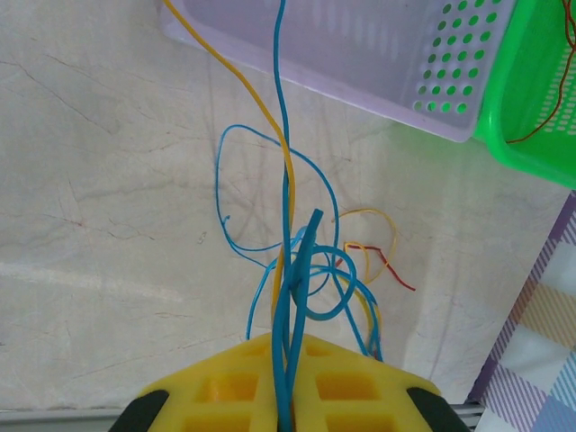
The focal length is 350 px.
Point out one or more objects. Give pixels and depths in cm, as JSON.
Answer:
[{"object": "table", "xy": [109, 180], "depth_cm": 24.6}]

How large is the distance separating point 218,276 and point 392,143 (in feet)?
0.72

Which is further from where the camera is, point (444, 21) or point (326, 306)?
point (326, 306)

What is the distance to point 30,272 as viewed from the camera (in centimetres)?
23.8

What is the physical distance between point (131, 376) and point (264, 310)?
128mm

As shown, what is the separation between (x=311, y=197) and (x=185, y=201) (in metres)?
0.12

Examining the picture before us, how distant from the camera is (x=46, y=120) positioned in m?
0.22

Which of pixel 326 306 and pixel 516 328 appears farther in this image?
pixel 516 328

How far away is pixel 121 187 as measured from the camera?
0.25m

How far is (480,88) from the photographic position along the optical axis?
286 millimetres

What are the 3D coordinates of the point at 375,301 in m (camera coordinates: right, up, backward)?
(0.111, -0.100, -0.421)

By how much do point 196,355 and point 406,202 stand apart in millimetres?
273

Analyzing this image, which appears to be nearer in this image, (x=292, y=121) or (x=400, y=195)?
(x=292, y=121)

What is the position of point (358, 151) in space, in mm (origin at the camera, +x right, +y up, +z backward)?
(74, 64, -346)

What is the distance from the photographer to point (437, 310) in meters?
0.50

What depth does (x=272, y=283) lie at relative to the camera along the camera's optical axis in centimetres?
34.0

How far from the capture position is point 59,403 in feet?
0.90

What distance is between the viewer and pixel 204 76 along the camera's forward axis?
256 mm
